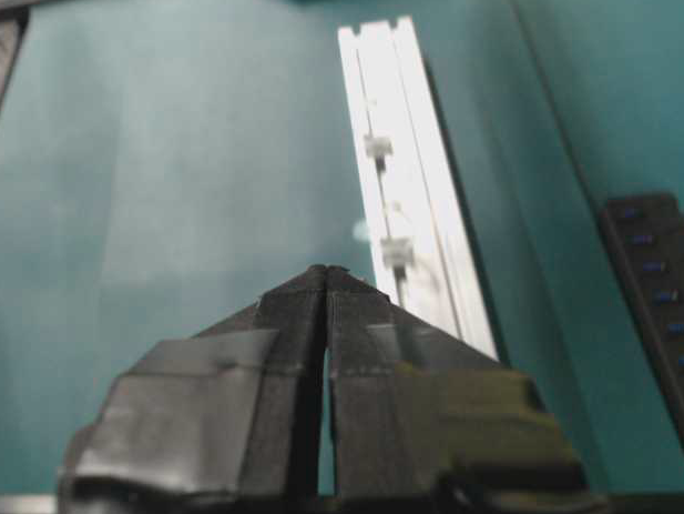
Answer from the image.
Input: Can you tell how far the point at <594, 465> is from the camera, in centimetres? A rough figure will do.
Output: The point at <594, 465> sits about 38 cm away.
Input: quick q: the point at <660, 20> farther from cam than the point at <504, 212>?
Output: Yes.
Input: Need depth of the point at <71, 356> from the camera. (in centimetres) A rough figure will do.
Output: It's 47 cm away.
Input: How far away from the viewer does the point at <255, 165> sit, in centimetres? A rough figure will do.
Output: Roughly 54 cm.
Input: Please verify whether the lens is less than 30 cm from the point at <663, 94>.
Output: No.
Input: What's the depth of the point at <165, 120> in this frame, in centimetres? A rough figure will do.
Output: Around 58 cm.
